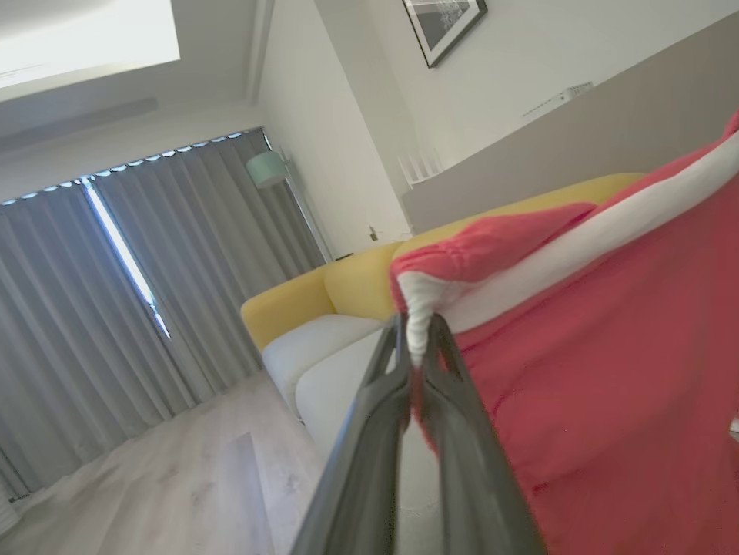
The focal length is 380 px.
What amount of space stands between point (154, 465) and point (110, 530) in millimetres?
606

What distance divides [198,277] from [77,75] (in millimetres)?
1605

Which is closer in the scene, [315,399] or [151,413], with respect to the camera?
[315,399]

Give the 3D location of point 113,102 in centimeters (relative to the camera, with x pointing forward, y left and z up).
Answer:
(292.4, 183.9, 126.4)

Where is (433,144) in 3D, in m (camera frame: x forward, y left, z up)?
(1.998, -0.337, 0.703)

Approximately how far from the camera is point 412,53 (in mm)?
1851

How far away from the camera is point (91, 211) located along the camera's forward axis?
3227 mm

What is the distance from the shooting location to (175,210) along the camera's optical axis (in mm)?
3430

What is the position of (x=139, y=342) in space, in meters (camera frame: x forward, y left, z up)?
(3.274, 1.881, -0.539)

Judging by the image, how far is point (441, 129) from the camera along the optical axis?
1897 mm

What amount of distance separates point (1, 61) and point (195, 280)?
1.83 metres

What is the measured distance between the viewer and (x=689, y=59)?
0.70 meters

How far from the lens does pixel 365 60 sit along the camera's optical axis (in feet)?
6.54

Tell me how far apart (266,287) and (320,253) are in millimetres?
607

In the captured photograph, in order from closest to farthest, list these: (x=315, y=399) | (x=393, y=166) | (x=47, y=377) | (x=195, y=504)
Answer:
(x=315, y=399)
(x=195, y=504)
(x=393, y=166)
(x=47, y=377)

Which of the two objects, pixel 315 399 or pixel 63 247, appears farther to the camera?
pixel 63 247

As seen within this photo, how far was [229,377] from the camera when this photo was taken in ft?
11.39

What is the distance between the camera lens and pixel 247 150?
3.67 metres

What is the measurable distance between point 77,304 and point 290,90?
7.695ft

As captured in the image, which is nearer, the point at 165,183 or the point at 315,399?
the point at 315,399

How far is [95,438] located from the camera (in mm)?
3112

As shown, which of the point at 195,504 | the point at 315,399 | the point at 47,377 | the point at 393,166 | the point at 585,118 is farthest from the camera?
the point at 47,377

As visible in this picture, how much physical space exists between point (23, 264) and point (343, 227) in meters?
2.44
